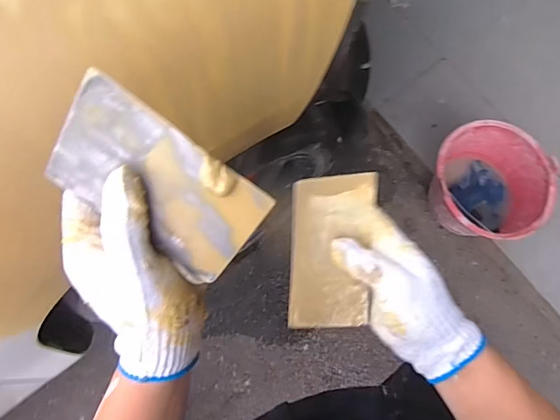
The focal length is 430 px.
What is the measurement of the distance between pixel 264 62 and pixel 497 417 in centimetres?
42.7

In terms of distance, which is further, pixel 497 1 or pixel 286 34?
pixel 497 1

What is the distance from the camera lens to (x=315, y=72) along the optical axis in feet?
1.926

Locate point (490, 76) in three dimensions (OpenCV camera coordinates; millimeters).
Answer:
(749, -474, 1545)

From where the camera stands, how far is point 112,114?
0.878ft

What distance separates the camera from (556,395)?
3.843ft

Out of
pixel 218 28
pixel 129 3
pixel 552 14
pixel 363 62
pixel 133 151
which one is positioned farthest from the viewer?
pixel 552 14

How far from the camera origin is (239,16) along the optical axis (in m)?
0.467

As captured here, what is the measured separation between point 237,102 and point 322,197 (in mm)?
210

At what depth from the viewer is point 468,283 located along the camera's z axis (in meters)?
1.282

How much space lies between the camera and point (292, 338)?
1264 mm

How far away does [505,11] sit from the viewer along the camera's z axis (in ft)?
5.002

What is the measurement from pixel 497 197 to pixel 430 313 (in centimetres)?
108.3

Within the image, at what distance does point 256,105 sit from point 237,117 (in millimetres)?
29

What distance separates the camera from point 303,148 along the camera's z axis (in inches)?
34.25

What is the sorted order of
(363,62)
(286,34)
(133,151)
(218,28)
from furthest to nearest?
(363,62), (286,34), (218,28), (133,151)

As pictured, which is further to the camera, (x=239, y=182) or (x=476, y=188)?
(x=476, y=188)

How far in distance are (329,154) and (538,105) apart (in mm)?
913

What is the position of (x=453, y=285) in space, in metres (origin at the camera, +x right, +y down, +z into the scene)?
(0.513, 0.223, 1.281)

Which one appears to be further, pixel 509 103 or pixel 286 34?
pixel 509 103

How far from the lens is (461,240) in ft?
4.295

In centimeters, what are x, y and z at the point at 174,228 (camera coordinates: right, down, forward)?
(-7.2, 1.2, 29.3)

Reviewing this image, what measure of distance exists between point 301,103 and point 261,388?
911mm
